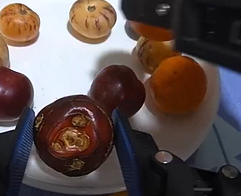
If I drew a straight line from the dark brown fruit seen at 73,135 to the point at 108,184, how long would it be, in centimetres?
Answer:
approximately 4.5 centimetres
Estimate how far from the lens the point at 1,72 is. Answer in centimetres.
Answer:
approximately 13.3 centimetres
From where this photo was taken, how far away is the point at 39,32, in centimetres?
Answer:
approximately 21.2 centimetres
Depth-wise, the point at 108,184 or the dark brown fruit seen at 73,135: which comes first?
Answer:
the dark brown fruit seen at 73,135
